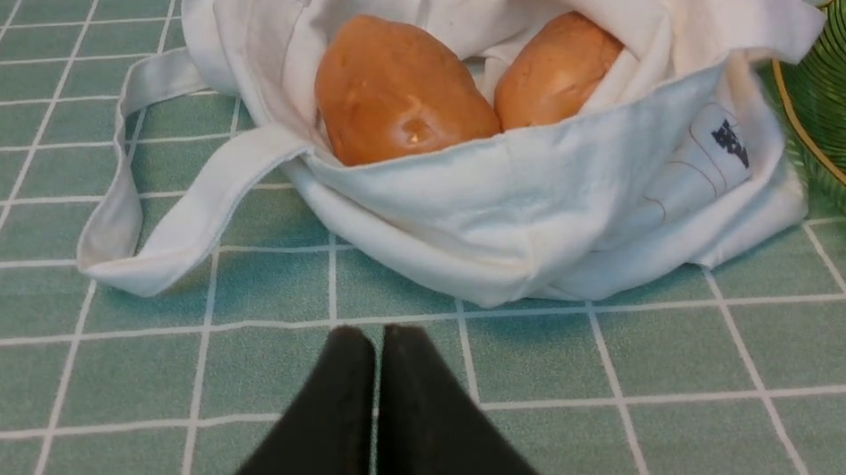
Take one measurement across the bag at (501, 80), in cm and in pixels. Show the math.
Actual size ≈ 28.4 cm
Opposite edges: (127, 80), (756, 80)
Size in the image = 756 - 127 = 629 px
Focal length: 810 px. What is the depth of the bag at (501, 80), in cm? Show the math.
Distance = focal length * actual size / size in the image = 810 * 28.4 / 629 = 36.6 cm
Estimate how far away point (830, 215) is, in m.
0.323
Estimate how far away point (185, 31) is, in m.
0.366
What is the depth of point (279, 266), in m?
0.317
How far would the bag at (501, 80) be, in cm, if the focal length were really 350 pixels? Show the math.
Distance = focal length * actual size / size in the image = 350 * 28.4 / 629 = 15.8 cm
